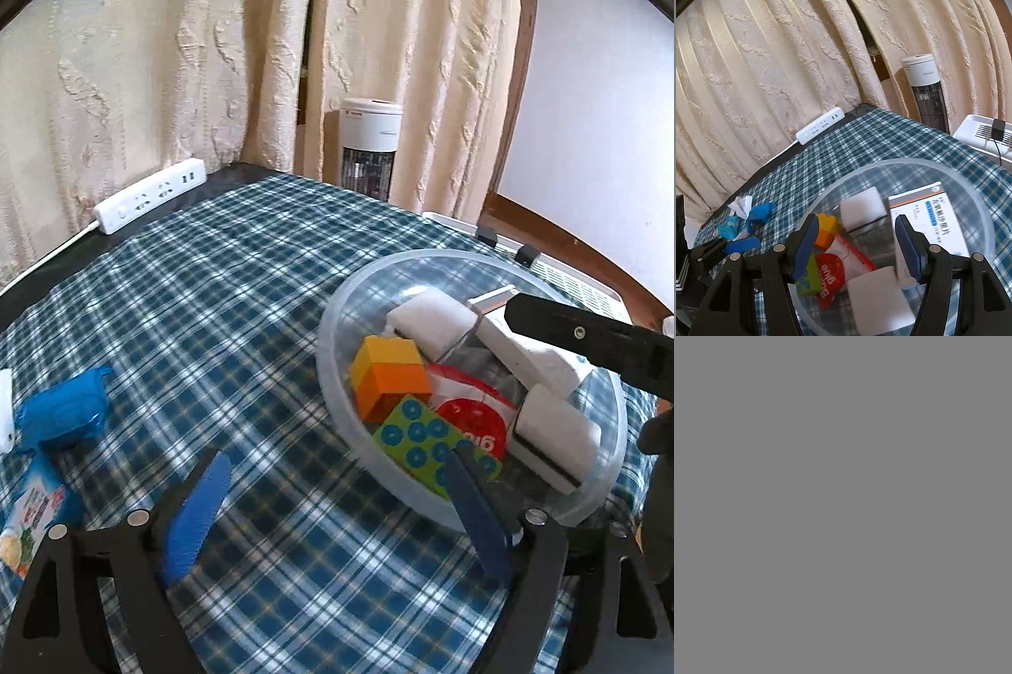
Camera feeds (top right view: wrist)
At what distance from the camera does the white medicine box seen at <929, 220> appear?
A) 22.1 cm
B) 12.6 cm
B)
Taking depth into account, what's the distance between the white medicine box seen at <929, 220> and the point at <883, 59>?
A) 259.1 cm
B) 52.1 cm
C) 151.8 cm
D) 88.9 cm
B)
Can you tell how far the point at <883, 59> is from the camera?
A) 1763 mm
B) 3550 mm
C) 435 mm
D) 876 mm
C)
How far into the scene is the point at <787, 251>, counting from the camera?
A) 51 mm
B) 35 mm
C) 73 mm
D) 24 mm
C)
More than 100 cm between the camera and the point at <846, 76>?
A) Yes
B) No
B)
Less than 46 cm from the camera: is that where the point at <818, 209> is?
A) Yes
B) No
A)
